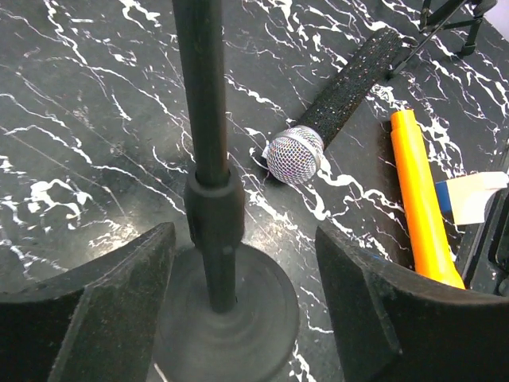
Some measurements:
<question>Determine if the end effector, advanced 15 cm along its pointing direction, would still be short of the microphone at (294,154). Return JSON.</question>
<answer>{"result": false}</answer>
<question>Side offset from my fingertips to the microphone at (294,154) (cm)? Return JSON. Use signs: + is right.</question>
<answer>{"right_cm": 4.1}</answer>
